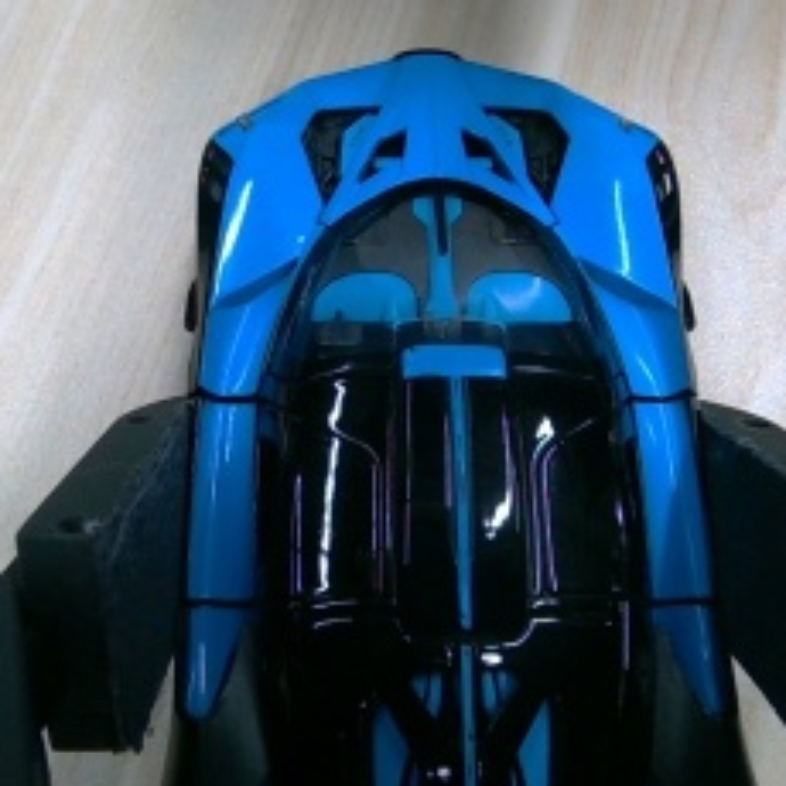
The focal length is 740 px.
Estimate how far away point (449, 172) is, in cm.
8.9
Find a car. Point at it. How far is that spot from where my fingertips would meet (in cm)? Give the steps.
Where the fingertips would meet: pixel (435, 446), depth ≈ 11.4 cm
Car: pixel (449, 592), depth ≈ 7.3 cm
Forward = object depth − fingertip depth = 7.3 − 11.4 = -4.1 cm
Right of the fingertips ≈ -0.2 cm
Down from the fingertips ≈ 1.2 cm
Straight-line distance = √(forward² + right² + down²) = √((-4.1)² + (-0.2)² + 1.2²) = 4.3 cm
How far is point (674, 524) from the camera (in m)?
0.079
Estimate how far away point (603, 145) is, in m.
0.092
